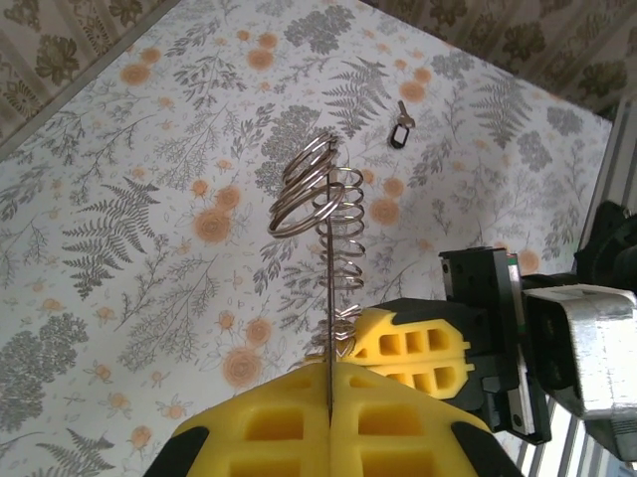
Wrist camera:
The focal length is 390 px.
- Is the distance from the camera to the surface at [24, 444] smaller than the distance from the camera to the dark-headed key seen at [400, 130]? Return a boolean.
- true
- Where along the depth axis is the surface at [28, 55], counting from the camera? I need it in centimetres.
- approximately 48.4 cm
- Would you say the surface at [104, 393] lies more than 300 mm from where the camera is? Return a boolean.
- true
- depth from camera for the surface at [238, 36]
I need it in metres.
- approximately 0.603 m
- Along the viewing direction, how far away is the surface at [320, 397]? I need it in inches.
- approximately 2.9 in
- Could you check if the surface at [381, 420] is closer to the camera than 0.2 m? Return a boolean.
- true
